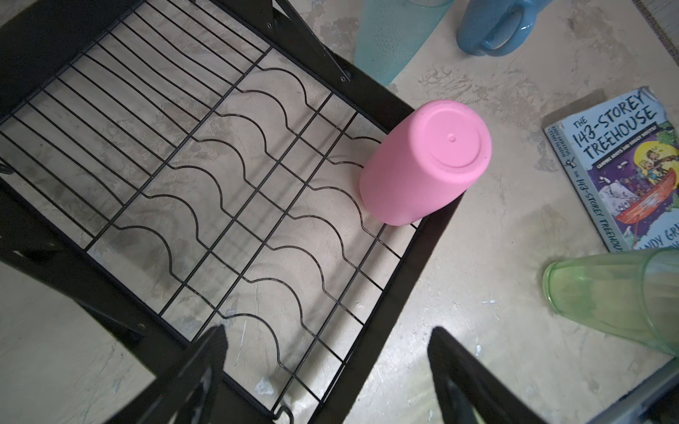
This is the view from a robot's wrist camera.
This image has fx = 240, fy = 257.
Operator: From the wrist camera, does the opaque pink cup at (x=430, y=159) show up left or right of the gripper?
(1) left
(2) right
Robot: (2)
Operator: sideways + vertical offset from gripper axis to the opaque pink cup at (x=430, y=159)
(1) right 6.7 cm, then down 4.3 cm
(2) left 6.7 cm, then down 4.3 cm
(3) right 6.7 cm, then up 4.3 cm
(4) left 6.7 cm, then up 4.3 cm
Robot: (3)
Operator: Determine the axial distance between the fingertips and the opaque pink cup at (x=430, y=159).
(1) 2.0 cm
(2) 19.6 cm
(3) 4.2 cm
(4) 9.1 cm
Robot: (4)
